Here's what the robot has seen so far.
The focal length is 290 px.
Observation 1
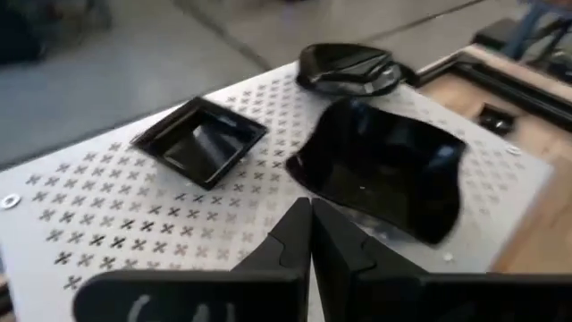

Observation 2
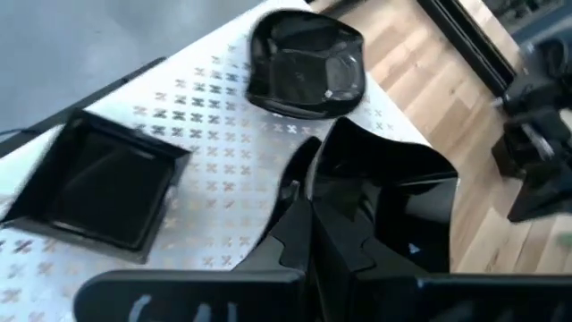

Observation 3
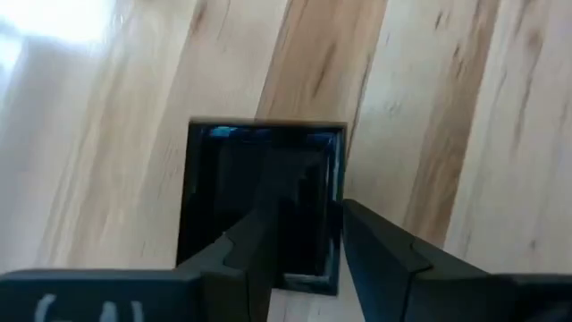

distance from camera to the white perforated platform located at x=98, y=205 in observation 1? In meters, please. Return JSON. {"result_m": 0.171}
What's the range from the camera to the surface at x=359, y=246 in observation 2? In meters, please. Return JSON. {"result_m": 0.069}
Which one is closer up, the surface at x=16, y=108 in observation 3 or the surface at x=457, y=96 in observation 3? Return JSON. {"result": "surface at x=457, y=96 in observation 3"}
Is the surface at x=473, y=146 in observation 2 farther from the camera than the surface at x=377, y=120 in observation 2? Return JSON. {"result": true}
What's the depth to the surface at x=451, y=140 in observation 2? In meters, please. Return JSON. {"result_m": 0.511}
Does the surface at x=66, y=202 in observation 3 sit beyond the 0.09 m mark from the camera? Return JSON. {"result": true}
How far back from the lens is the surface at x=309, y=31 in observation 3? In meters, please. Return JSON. {"result_m": 0.125}
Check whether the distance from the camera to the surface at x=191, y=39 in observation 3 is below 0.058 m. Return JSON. {"result": false}
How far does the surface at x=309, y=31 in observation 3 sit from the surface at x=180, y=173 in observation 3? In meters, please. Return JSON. {"result_m": 0.083}
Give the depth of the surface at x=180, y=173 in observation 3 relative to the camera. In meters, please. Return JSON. {"result_m": 0.125}
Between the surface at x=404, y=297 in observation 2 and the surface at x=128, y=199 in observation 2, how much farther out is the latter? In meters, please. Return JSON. {"result_m": 0.111}
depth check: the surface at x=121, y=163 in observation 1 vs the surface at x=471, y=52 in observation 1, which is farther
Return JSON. {"result": "surface at x=471, y=52 in observation 1"}
